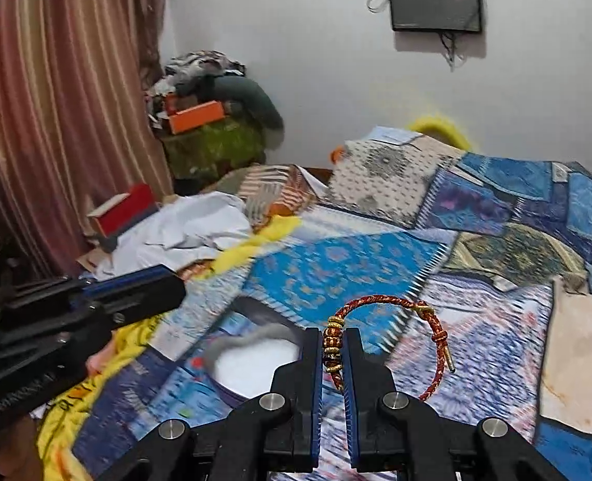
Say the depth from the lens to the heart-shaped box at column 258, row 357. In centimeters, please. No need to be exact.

31 centimeters

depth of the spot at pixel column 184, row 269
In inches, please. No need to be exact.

31 inches

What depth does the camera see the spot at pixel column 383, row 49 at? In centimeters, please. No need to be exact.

127 centimeters

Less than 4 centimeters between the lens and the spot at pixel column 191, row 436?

No

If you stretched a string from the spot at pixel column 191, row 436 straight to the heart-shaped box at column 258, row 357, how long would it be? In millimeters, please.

256 millimeters

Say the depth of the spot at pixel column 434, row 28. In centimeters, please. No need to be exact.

103 centimeters

